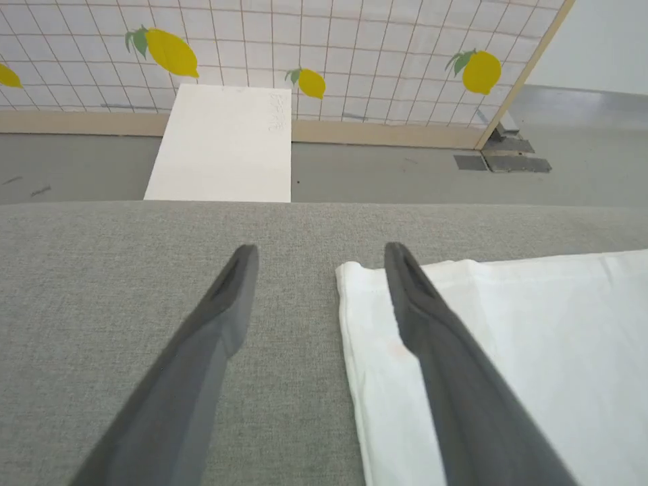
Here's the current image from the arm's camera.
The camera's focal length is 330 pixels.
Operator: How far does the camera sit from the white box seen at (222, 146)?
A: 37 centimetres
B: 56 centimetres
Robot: B: 56 centimetres
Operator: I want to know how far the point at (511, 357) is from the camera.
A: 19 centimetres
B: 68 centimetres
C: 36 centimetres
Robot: A: 19 centimetres
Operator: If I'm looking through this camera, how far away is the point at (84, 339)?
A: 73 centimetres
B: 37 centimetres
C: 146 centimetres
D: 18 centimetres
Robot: D: 18 centimetres
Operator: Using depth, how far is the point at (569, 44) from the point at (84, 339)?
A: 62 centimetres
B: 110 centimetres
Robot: B: 110 centimetres
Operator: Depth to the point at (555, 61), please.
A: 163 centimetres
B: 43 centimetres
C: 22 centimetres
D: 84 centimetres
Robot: D: 84 centimetres
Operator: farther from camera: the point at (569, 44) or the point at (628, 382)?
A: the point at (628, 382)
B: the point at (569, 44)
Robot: B: the point at (569, 44)
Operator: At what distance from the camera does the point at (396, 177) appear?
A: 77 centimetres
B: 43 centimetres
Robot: A: 77 centimetres
